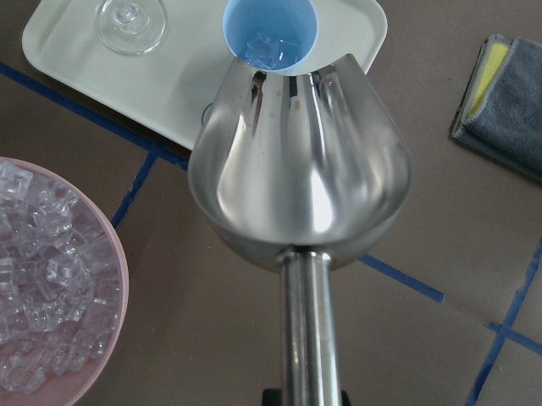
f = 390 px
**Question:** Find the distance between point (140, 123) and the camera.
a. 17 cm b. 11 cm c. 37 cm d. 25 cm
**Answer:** c.

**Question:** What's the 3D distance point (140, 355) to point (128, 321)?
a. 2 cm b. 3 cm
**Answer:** b.

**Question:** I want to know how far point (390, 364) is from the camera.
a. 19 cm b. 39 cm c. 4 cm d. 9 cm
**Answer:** b.

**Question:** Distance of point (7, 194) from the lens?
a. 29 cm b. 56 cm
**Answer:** a.

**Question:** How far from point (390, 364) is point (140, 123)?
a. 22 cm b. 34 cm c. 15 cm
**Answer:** b.

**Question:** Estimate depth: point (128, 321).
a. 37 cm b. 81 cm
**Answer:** a.

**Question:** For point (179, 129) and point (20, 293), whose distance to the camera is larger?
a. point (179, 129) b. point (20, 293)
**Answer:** a.

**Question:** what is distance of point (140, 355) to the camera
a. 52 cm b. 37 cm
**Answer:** b.

